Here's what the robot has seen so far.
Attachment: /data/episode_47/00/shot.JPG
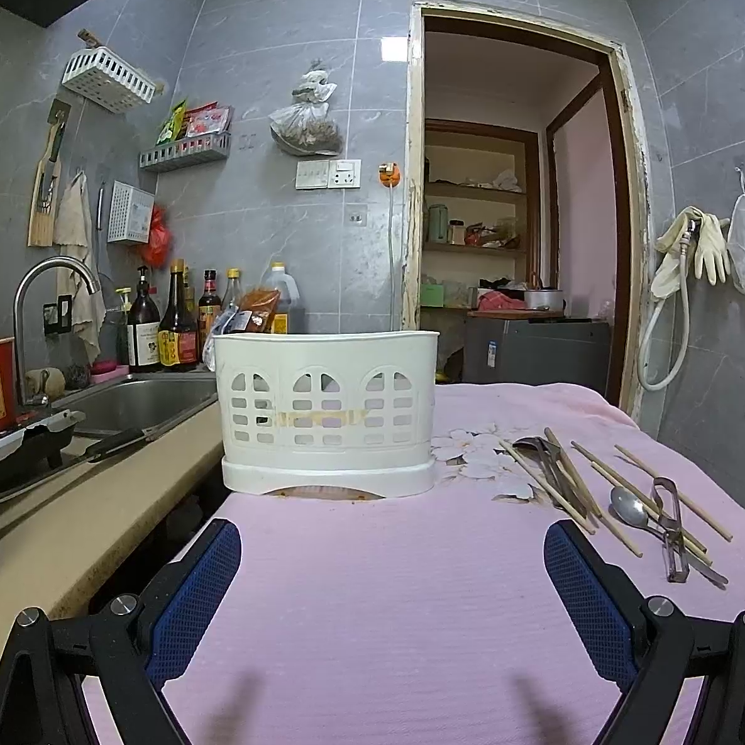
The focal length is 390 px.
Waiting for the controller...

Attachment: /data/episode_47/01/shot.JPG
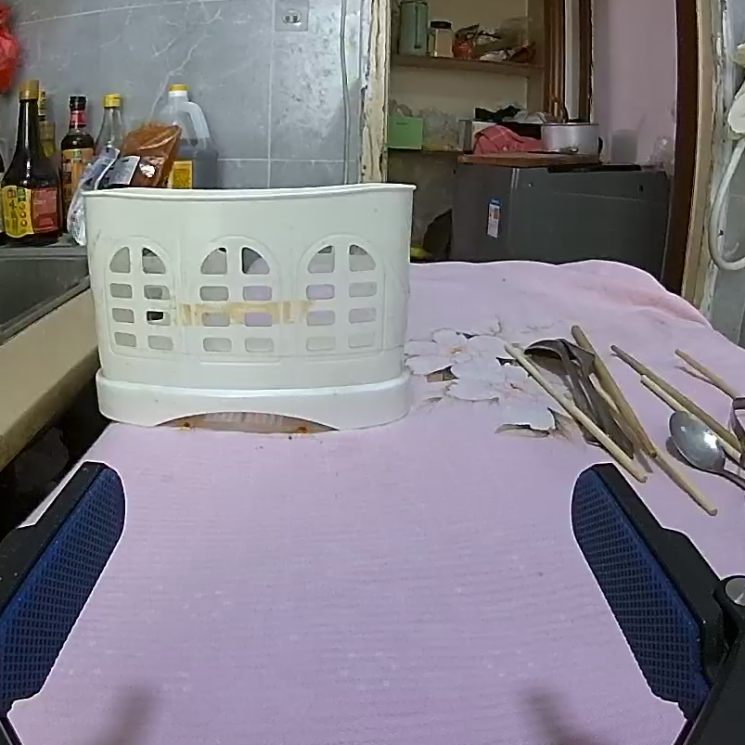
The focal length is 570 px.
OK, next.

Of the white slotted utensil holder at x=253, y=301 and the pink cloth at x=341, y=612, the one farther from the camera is the white slotted utensil holder.
